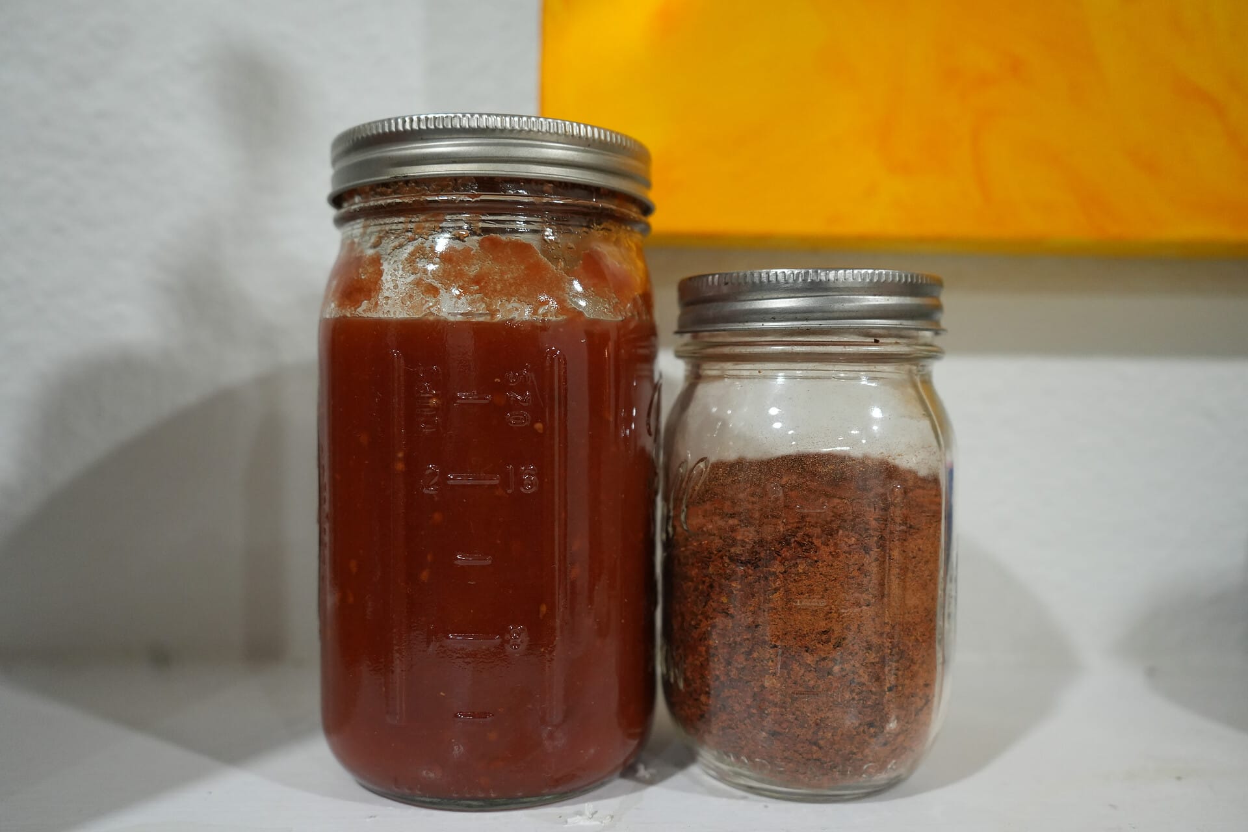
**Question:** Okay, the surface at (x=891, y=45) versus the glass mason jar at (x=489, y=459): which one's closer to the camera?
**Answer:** The glass mason jar at (x=489, y=459).

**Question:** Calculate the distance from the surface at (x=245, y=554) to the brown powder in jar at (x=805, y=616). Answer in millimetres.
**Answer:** 219 millimetres.

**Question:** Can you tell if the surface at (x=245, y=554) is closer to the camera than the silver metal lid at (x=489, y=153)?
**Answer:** Nope.

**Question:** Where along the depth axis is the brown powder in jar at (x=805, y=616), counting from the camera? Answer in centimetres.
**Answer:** 30.2 centimetres.

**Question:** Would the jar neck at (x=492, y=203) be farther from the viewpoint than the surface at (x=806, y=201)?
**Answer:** Nope.

